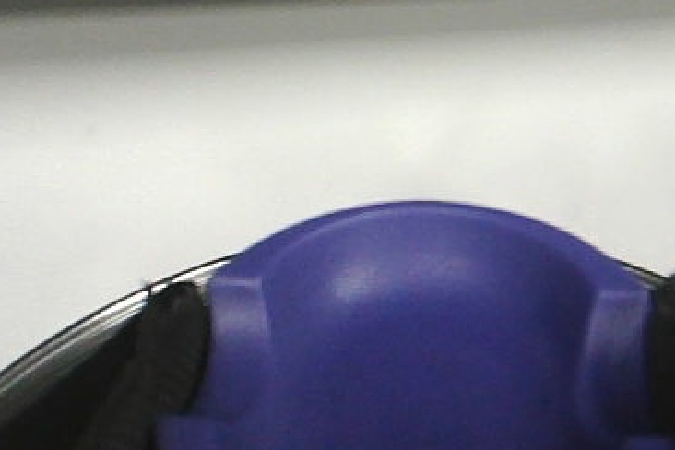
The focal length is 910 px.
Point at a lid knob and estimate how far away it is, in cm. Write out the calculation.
Position in the image: (417, 388)
Edges: (201, 387), (646, 387)
Span in the image = 646 - 201 = 445 px
True span ≈ 5.1 cm
Depth = focal length · true span / span in the image = 910 · 5.1 / 445 = 10.4 cm
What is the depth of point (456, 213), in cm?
12.9
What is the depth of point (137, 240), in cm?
39.8
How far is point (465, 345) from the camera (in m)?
0.118
